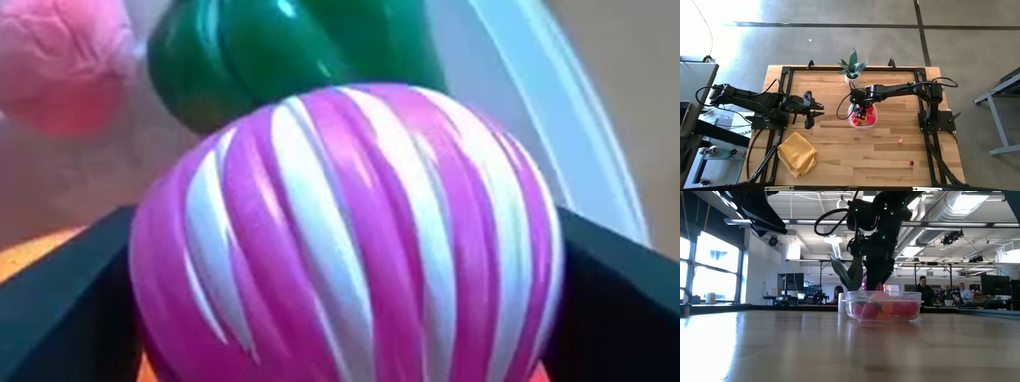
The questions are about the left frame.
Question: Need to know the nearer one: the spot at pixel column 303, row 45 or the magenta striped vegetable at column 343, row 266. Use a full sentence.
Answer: Between the spot at pixel column 303, row 45 and the magenta striped vegetable at column 343, row 266, the one that comes first in depth is the magenta striped vegetable at column 343, row 266.

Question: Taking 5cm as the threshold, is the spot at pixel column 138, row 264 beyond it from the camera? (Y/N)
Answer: Y.

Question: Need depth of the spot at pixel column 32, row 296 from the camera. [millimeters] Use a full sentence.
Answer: The distance between the lens and the spot at pixel column 32, row 296 is 74mm.

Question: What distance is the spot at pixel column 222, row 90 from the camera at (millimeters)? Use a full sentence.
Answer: The z-distance from the camera to the spot at pixel column 222, row 90 is 118mm.

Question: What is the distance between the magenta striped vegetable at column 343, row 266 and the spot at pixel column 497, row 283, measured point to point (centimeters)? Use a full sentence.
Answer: The distance from the magenta striped vegetable at column 343, row 266 to the spot at pixel column 497, row 283 is 1.6cm.

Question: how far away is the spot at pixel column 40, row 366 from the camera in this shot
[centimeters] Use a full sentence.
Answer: The spot at pixel column 40, row 366 appears at a camera distance of 6.7cm.

